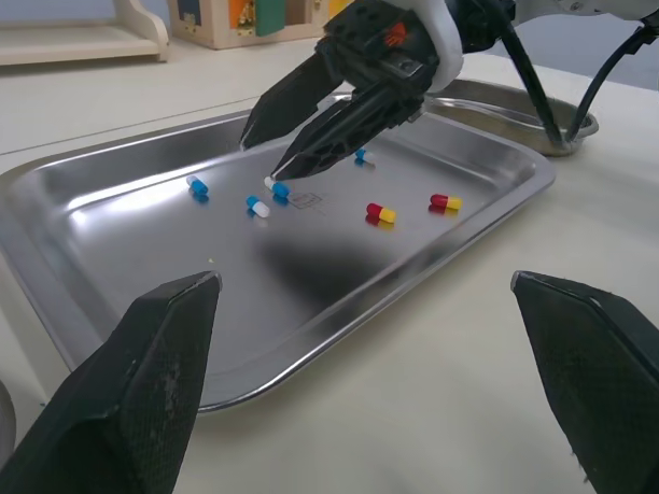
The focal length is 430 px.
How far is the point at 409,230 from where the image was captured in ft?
0.802

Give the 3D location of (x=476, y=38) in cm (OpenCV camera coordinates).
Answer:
(7.7, -10.9, 21.9)

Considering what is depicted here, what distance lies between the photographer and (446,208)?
26.9 centimetres

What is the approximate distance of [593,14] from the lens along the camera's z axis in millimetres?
241

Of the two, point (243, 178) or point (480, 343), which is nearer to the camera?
point (480, 343)

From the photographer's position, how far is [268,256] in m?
0.217

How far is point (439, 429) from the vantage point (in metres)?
0.141

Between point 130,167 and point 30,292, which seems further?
point 130,167

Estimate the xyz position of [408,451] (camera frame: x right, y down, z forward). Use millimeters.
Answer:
(25, 65, 135)

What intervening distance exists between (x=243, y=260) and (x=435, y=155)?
193 mm

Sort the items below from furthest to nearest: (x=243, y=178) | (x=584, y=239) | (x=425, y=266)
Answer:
(x=243, y=178)
(x=584, y=239)
(x=425, y=266)

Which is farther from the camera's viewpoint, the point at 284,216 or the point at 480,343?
the point at 284,216

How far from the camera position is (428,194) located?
284 mm

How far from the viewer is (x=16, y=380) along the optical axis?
141mm

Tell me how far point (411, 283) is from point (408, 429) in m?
0.060

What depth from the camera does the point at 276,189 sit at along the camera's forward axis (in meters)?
0.270

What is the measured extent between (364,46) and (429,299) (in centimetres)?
12.1

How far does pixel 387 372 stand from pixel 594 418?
92 mm

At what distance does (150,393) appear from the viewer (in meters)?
0.064

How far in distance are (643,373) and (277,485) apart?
101 millimetres

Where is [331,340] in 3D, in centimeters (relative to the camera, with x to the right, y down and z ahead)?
(0.1, 3.3, 15.0)

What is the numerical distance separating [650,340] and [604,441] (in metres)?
0.019

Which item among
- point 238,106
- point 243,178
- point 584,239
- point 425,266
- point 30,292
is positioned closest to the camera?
point 30,292
